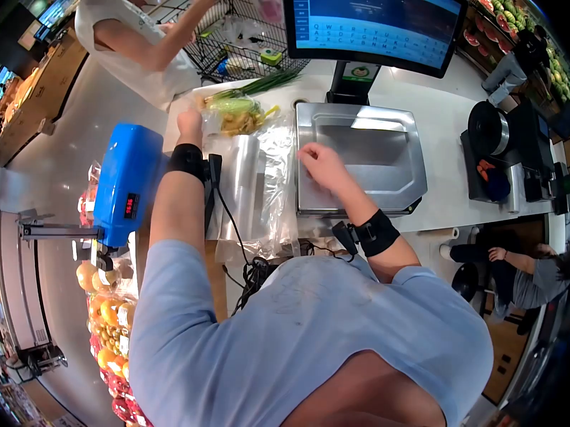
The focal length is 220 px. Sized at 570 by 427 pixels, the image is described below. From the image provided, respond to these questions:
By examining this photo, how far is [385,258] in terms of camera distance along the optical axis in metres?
0.369

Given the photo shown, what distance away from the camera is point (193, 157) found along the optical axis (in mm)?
376

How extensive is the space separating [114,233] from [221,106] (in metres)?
0.522

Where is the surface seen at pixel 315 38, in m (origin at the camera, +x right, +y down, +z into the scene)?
(0.066, -0.339, 0.326)

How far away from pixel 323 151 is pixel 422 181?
0.313m

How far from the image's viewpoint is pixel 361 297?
0.275 meters

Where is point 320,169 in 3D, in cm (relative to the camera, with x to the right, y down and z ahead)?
(6.7, -8.2, 40.7)

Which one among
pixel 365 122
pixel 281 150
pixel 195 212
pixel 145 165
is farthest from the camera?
pixel 281 150

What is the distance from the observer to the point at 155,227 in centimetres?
28.7

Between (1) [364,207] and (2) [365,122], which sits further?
(2) [365,122]

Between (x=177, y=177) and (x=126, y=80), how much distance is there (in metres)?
0.616

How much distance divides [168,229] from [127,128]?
232mm

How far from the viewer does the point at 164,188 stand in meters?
0.318

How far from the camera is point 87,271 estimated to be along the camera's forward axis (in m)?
0.487

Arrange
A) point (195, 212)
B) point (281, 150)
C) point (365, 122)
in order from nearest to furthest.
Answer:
1. point (195, 212)
2. point (365, 122)
3. point (281, 150)

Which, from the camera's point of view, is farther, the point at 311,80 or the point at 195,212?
the point at 311,80

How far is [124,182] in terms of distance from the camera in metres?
0.325

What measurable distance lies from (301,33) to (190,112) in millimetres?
314

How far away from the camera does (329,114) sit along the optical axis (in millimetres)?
543

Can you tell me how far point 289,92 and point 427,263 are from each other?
150.9 cm

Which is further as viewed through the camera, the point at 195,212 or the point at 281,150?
the point at 281,150

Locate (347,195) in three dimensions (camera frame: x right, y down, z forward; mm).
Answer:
(117, -33, 397)

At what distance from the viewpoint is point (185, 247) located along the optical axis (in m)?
0.266
